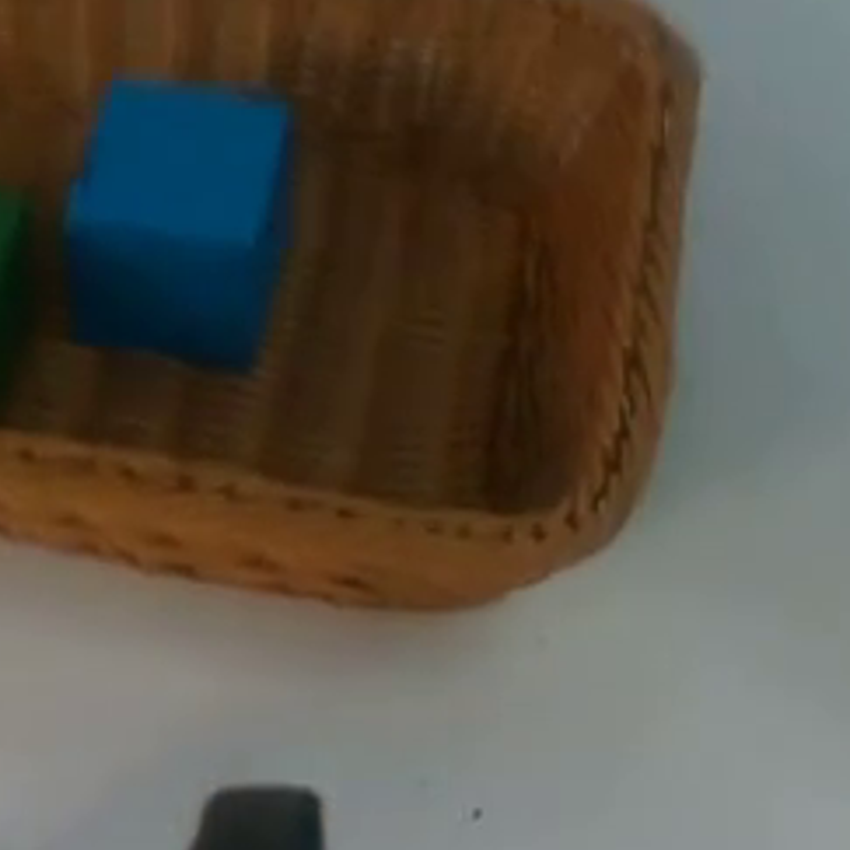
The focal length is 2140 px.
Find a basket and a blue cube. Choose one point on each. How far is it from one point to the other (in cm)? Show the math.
Basket: at (438, 435), depth ≈ 55.7 cm
Blue cube: at (176, 225), depth ≈ 52.6 cm
Difference across the image ≈ 8.5 cm
Depth difference = 55.7 − 52.6 = 3.1 cm
Total distance = √(difference across the image² + depth difference²) = √(8.5² + 3.1²) = 9.0 cm
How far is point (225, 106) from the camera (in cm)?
55.3
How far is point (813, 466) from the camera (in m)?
0.571
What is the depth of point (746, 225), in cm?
62.5
